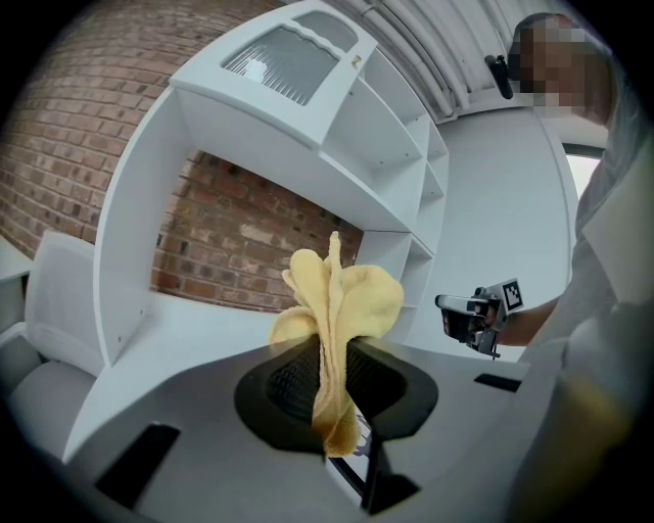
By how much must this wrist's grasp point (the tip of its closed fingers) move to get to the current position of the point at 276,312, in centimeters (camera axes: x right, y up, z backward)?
(-21.5, -15.4, -47.7)

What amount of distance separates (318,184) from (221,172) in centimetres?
32.4

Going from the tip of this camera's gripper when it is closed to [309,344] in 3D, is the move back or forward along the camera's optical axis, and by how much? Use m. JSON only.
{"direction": "back", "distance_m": 0.024}

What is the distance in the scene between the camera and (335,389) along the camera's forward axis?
9.3 centimetres

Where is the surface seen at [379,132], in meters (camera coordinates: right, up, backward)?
(0.185, 0.460, -0.441)

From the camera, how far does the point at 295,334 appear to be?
0.330 feet

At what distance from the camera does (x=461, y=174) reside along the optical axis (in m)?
0.825

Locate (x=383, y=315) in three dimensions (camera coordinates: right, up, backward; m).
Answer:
(0.041, -0.040, -0.105)

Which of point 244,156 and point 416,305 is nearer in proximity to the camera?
point 244,156

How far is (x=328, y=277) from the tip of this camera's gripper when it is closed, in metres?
0.042

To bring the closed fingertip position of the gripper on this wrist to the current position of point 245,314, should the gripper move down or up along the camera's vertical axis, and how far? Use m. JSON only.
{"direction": "down", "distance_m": 0.116}

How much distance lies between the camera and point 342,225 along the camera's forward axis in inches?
27.54

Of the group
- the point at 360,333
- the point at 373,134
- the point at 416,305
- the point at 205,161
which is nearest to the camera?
the point at 360,333

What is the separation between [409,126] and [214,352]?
114.7 cm

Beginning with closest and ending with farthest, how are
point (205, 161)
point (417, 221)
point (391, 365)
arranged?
point (391, 365) → point (205, 161) → point (417, 221)

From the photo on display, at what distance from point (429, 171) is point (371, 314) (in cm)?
71.4

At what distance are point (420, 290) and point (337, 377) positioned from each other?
697 millimetres

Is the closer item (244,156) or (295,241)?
(244,156)

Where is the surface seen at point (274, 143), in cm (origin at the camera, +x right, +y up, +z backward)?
(-10.4, 22.8, -24.8)

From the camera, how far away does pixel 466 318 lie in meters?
0.245

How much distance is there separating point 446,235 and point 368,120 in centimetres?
83.2

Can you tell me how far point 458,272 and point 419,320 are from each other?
1.192ft

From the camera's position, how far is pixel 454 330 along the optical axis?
0.261 m

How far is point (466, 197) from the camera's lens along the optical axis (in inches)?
30.83

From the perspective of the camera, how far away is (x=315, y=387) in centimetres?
9.1

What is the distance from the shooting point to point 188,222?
0.367 m

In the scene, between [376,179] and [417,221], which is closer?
[376,179]
